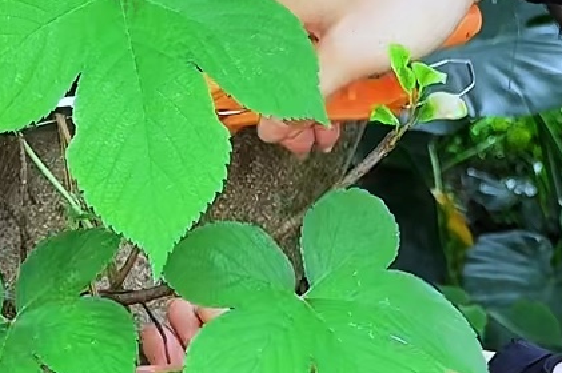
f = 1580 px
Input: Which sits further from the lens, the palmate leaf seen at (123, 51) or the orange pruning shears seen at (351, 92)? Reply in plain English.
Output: Of the orange pruning shears seen at (351, 92) and the palmate leaf seen at (123, 51), the one with the larger depth is the orange pruning shears.
